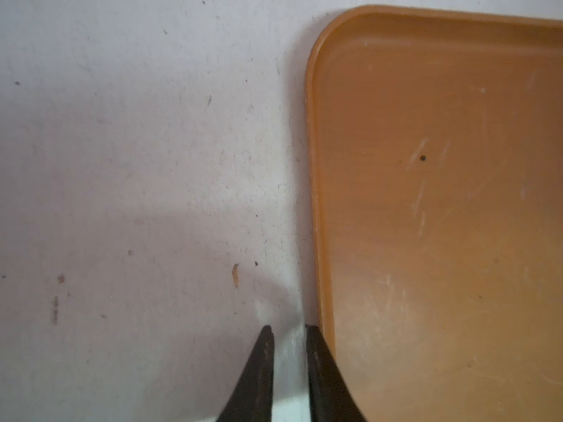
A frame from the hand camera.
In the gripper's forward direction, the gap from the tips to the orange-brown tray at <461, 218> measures 1.6 inches.
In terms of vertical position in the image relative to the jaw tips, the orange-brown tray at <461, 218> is further up.
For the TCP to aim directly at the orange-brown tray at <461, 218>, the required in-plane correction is 3.5 inches to the right and 1.2 inches up.
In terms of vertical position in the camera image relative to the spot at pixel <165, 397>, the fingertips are further up.
